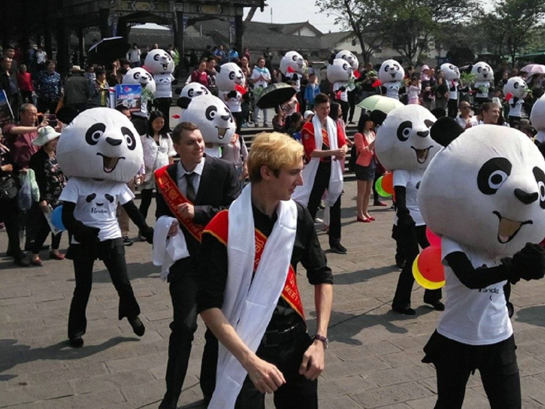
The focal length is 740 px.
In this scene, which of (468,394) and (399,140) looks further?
(399,140)

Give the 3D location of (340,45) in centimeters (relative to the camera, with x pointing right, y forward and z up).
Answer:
(648, 6850, 1504)

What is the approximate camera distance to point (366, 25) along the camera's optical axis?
39335mm

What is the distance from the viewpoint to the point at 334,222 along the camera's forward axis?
29.2ft

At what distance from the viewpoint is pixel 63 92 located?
13690 millimetres

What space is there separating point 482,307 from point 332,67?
12677mm

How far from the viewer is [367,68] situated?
2044 centimetres

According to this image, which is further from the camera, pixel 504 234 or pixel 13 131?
pixel 13 131

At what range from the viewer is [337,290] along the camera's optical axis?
23.6ft

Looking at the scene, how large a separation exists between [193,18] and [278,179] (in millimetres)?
23558

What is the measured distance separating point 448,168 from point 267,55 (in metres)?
18.9

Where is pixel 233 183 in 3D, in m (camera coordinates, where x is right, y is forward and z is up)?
(-0.23, 4.51, 0.13)

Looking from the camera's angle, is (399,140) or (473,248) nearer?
(473,248)

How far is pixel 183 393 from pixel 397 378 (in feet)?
4.71

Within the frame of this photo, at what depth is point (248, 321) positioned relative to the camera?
2.89 m

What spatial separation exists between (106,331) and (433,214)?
359cm

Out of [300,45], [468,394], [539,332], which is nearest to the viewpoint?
[468,394]

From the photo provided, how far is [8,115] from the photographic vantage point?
10137 mm

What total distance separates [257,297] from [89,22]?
23.7 metres

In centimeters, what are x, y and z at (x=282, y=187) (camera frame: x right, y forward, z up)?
(4, 292, 7)

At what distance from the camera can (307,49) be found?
61616 millimetres

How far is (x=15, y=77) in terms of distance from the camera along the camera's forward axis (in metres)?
16.0

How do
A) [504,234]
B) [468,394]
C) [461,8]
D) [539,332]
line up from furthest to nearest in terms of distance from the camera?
[461,8] → [539,332] → [468,394] → [504,234]
